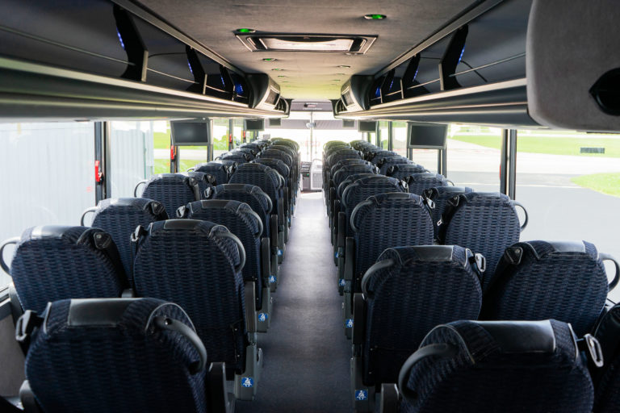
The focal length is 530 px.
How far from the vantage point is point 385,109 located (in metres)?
7.27

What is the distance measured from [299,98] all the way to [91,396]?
56.5 ft

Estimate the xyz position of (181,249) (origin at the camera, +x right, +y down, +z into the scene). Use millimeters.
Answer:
(-687, 231, 2820)

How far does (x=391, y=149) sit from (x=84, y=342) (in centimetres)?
1745

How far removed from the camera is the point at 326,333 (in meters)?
5.23

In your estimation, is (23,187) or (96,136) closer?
(23,187)

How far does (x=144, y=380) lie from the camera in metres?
1.70

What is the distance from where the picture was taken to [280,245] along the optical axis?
735 cm

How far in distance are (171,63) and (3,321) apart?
13.0ft

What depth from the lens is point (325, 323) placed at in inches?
216

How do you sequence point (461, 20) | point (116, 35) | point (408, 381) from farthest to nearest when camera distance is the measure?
point (116, 35) → point (461, 20) → point (408, 381)

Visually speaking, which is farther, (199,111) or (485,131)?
(485,131)

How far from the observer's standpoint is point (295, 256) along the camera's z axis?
837 centimetres

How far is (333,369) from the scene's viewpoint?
4.42 m

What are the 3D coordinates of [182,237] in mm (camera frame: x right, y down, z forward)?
(-674, 165, 2799)

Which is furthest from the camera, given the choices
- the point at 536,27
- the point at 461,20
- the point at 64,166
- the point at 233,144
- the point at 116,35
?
the point at 233,144

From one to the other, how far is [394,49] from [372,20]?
1822mm

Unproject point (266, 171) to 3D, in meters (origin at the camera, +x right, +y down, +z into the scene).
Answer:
(-0.57, -0.45, 6.83)

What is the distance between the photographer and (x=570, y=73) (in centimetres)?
73

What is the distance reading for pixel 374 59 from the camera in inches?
269

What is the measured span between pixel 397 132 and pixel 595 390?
16.2 meters

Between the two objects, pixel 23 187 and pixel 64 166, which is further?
pixel 64 166

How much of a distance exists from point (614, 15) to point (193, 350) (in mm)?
1516
